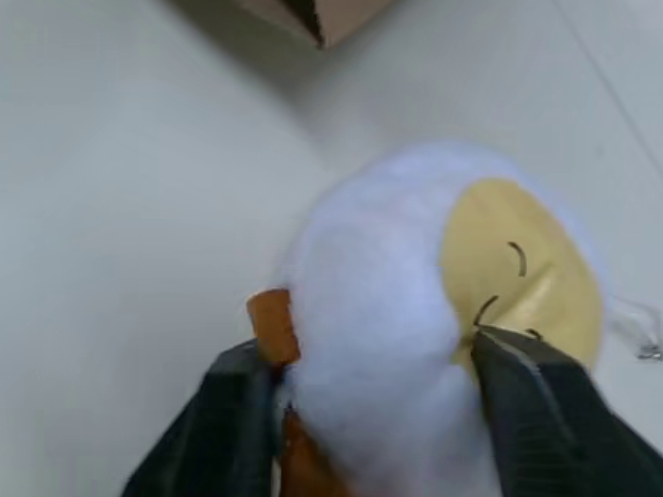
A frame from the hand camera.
Give me the depth of the white egg plush at 395,335. Answer in m.
About 0.085 metres from the camera.

Estimate, in the real 3D scene, the distance from the spot at pixel 449,286 to the white egg plush at 395,335. Answer in m.
Best guess: 0.014 metres.

Find the distance between the spot at pixel 307,429 and the camera. Answer in m.
The camera is 0.085 metres from the spot at pixel 307,429.

Check whether the distance from the camera to the spot at pixel 416,372 is below 0.05 metres. Write 1 for yes and 0 for no.
0

What's the straight distance from the spot at pixel 332,416 over to the spot at pixel 307,429 in m?
Approximately 0.005 metres.

How much extra depth does the spot at pixel 518,187 have over the spot at pixel 332,416 in m?
0.035 metres.

Estimate how far from the lens the spot at pixel 449,286 is. Answer in m.
Somewhere near 0.094 metres.

